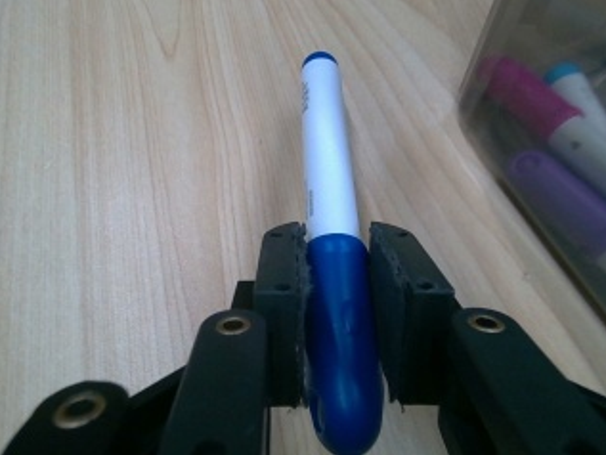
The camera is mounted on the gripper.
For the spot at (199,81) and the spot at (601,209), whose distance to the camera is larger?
It would be the spot at (199,81).
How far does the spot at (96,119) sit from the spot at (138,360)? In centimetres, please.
My estimate is 9.9 centimetres.
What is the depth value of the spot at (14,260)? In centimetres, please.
13.9 centimetres, roughly.
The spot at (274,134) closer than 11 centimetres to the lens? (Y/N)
N
